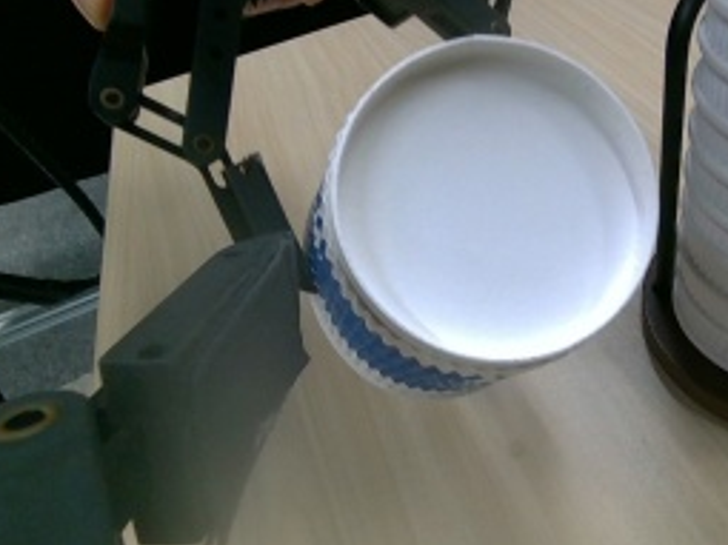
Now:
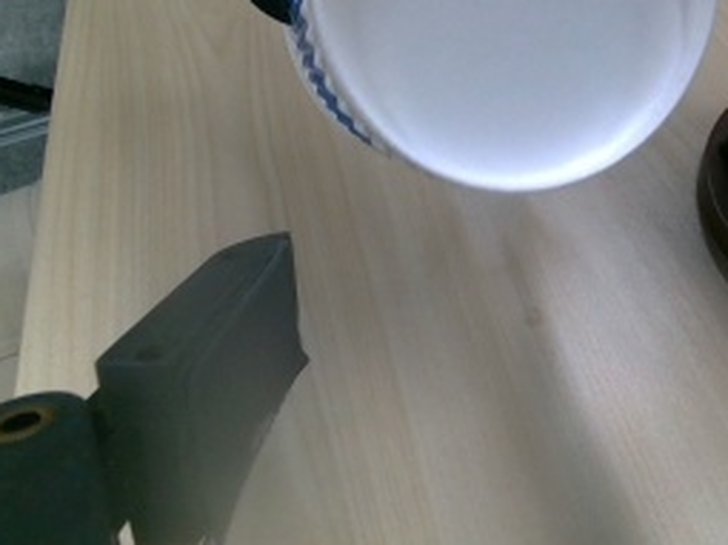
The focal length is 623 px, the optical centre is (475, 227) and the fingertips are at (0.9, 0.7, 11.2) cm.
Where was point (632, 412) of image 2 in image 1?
[607, 520]
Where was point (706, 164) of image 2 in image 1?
[645, 304]
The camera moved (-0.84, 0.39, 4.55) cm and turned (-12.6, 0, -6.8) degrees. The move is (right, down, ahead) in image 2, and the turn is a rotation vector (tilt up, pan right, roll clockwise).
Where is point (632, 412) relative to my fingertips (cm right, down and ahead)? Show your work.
Same point in image 1: (607, 520)
Lens distortion: small
Corrected for the turn = (607, 520) rotated by (12.6, 0, 6.8) degrees = (572, 379)
Parallax in x = 572 - 632 = -60 px
Pixels from centre = 572 - 475 = 97 px
Depth = (focal length * move right - pixels from centre * move ahead) / parallax = (623 * (-0.84) - 97 * 4.55) / (-60) = (-523.32 - 441.35) / (-60) = -964.67 / (-60) = 16.1 cm
Right of the camera = (x - centre x) * depth / focal length = (632 - 475) * 16.1 / 623 = 4.1 cm
Down from the camera = (y - centre y) * depth / focal length = (412 - 227) * 16.1 / 623 = 4.8 cm
Offset = (right, down, depth) - fingertips = (4.1, 4.8, 16.1) - (0.9, 0.7, 11.2) = (3.2, 4.1, 4.9) cm
Would closing now pinch that exact spot? no
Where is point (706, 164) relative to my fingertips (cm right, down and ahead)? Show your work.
Same point in image 1: (645, 304)
Lens distortion: small
Corrected for the turn = (645, 304) rotated by (12.6, 0, 6.8) degrees = (642, 186)
Parallax in x = 642 - 706 = -64 px
Pixels from centre = 642 - 475 = 167 px
Depth = (focal length * move right - pixels from centre * move ahead) / parallax = (623 * (-0.84) - 167 * 4.55) / (-64) = (-523.32 - 759.85) / (-64) = -1283.17 / (-64) = 20.0 cm
Right of the camera = (x - centre x) * depth / focal length = (706 - 475) * 20.0 / 623 = 7.4 cm
Down from the camera = (y - centre y) * depth / focal length = (164 - 227) * 20.0 / 623 = -2.0 cm
Offset = (right, down, depth) - fingertips = (7.4, -2.0, 20.0) - (0.9, 0.7, 11.2) = (6.5, -2.7, 8.8) cm
Would closing now pinch that exact spot? no
